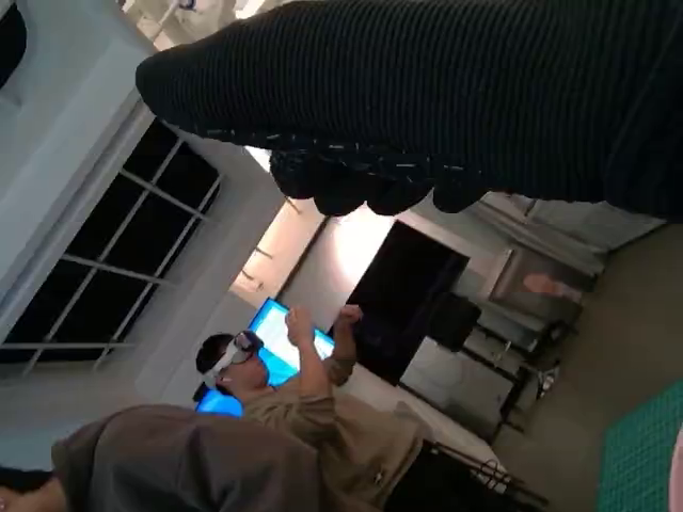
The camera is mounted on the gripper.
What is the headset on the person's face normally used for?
Viewing virtual reality

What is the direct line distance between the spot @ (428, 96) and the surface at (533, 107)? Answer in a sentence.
The spot @ (428, 96) and the surface at (533, 107) sit about 15 mm from each other.

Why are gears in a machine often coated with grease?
Grease reduces friction and wear between the gear teeth.

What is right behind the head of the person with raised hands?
A lit blue screen is behind the person's head.

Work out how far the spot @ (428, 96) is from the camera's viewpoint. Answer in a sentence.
Relative to the camera, the spot @ (428, 96) sits at a depth of 66 mm.

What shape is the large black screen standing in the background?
Rectangular

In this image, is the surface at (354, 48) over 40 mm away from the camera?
Yep

